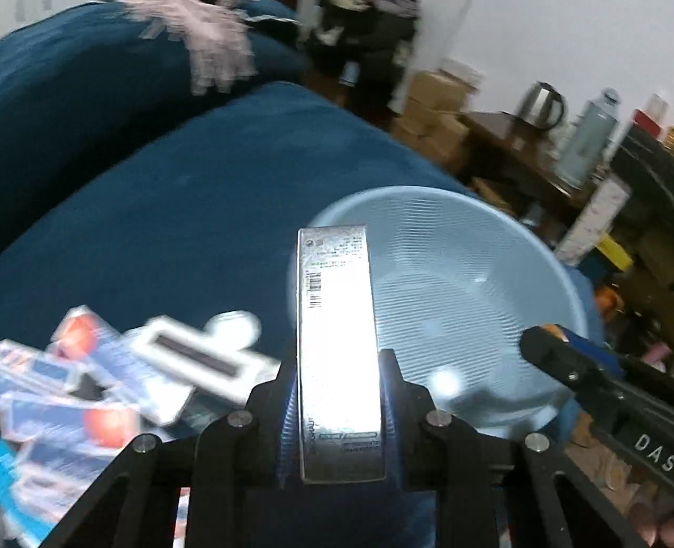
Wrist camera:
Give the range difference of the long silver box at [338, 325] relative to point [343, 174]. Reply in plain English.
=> Approximately -37.5 centimetres.
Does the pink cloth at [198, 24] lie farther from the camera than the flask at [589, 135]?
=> Nope.
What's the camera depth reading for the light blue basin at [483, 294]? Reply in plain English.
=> Around 34.7 centimetres.
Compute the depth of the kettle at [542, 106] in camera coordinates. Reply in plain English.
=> It's roughly 102.6 centimetres from the lens.
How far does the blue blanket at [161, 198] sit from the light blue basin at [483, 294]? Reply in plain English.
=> 44.3 centimetres
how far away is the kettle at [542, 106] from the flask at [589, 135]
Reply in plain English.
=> Roughly 40.9 centimetres.
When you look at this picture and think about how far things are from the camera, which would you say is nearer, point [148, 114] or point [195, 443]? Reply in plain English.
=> Point [195, 443] is nearer.
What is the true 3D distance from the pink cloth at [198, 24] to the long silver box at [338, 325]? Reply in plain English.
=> About 66.7 centimetres.
